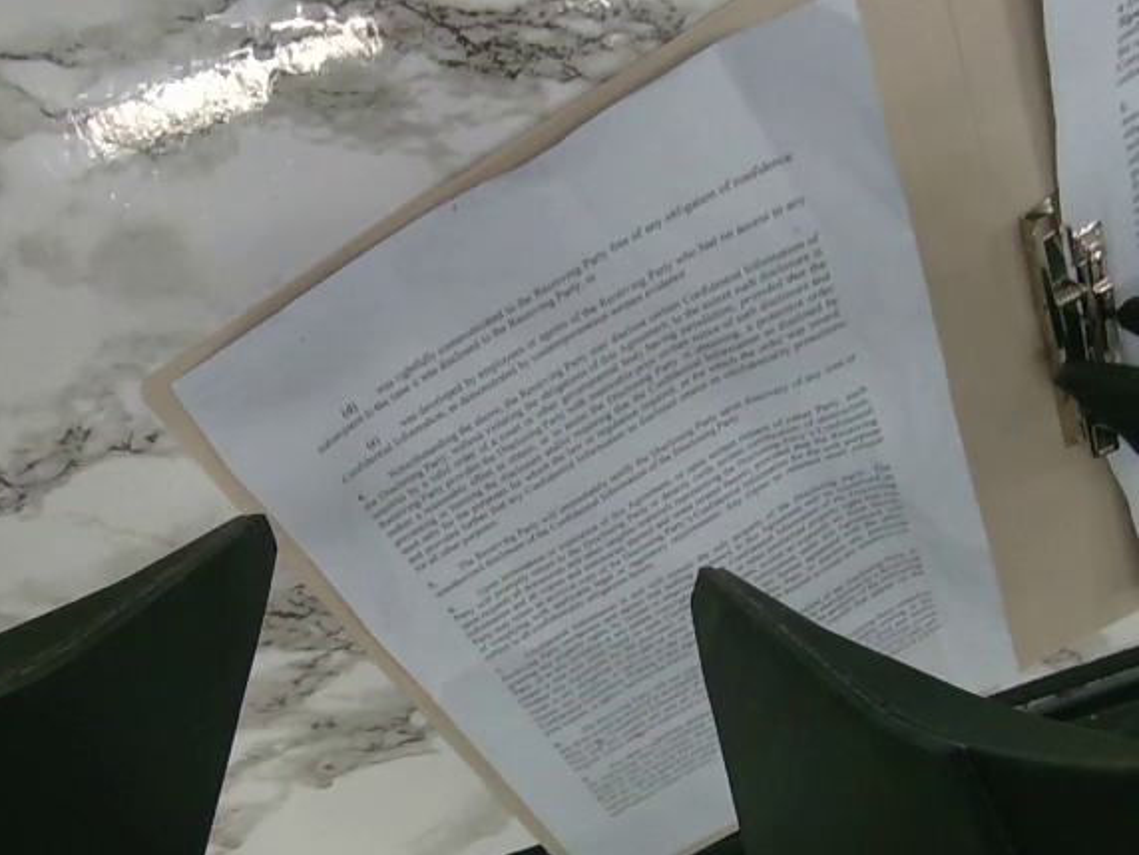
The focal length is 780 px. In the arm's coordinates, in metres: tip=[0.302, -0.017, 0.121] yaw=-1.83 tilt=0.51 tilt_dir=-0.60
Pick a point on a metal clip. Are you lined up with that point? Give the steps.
Metal clip: pixel (1074, 293)
Spot straight below the gripper: (424, 415)
Offset right in the picture ≈ 0.223 m
Offset up in the picture ≈ 0.031 m
Picture right, in the arm's axes = (cos(yaw), sin(yaw)) = (cos(-1.83), sin(-1.83)) = (-0.256, -0.967)
Picture up, in the arm's axes = (-sin(yaw), cos(yaw)) = (0.967, -0.256)
Move = offset right × picture right + offset up × picture up = 0.223 × (-0.256, -0.967) + 0.031 × (0.967, -0.256) = (-0.027, -0.224) m
Target = tip + move = (0.302, -0.017) + (-0.027, -0.224) = (0.275, -0.241) m
Length of the move = √((-0.027)² + (-0.224)²) = 0.226 m
Lined up (within 0.02 m)? 0.226 ≥ 0.02, so no
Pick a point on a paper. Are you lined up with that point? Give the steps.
Paper: pixel (642, 363)
Spot straight below the gripper: (424, 415)
Offset right in the picture ≈ 0.071 m
Offset up in the picture ≈ 0.014 m
Picture right, in the arm's axes = (cos(yaw), sin(yaw)) = (cos(-1.83), sin(-1.83)) = (-0.256, -0.967)
Picture up, in the arm's axes = (-sin(yaw), cos(yaw)) = (0.967, -0.256)
Move = offset right × picture right + offset up × picture up = 0.071 × (-0.256, -0.967) + 0.014 × (0.967, -0.256) = (-0.005, -0.072) m
Target = tip + move = (0.302, -0.017) + (-0.005, -0.072) = (0.297, -0.089) m
Length of the move = √((-0.005)² + (-0.072)²) = 0.072 m
Lined up (within 0.02 m)? 0.072 ≥ 0.02, so no
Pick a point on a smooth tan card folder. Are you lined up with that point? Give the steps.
Smooth tan card folder: pixel (964, 80)
Spot straight below the gripper: (424, 415)
Offset right in the picture ≈ 0.165 m
Offset up in the picture ≈ 0.096 m
Picture right, in the arm's axes = (cos(yaw), sin(yaw)) = (cos(-1.83), sin(-1.83)) = (-0.256, -0.967)
Picture up, in the arm's axes = (-sin(yaw), cos(yaw)) = (0.967, -0.256)
Move = offset right × picture right + offset up × picture up = 0.165 × (-0.256, -0.967) + 0.096 × (0.967, -0.256) = (0.051, -0.184) m
Target = tip + move = (0.302, -0.017) + (0.051, -0.184) = (0.353, -0.201) m
Length of the move = √(0.051² + (-0.184)²) = 0.191 m
Lined up (within 0.02 m)? 0.191 ≥ 0.02, so no
